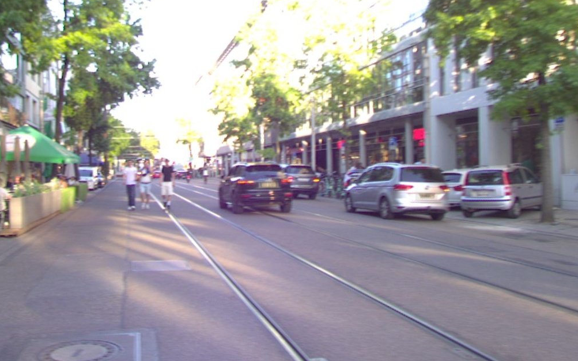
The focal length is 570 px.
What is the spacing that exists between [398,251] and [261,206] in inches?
312

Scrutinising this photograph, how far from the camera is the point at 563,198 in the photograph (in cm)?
2000

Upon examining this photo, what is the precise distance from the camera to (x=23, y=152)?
18923 mm

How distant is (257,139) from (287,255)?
48154mm

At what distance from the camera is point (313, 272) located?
890 centimetres

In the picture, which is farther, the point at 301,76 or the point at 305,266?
the point at 301,76

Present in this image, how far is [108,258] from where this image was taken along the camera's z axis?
10005mm

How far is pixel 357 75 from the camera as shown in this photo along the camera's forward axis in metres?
29.7

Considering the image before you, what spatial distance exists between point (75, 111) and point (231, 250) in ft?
103

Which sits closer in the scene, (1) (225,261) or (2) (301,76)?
(1) (225,261)

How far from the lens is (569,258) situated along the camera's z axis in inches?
409

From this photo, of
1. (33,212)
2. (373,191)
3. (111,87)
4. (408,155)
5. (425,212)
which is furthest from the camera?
(111,87)

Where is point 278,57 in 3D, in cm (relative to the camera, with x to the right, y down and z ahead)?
(-87, -887, 4290)

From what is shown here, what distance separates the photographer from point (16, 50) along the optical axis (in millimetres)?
13962

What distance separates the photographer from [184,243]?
1208cm

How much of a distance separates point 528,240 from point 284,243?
5.15 metres

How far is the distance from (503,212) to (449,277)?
10756mm

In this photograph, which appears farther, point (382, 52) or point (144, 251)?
point (382, 52)

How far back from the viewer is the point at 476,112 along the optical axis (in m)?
27.3

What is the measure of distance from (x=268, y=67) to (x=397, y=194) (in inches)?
1137

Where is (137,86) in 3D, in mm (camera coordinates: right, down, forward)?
(-11211, -6770, 41320)

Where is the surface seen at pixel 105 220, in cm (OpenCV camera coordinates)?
(-599, 127, 1820)

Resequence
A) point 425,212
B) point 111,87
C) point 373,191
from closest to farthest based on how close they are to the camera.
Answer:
point 425,212, point 373,191, point 111,87
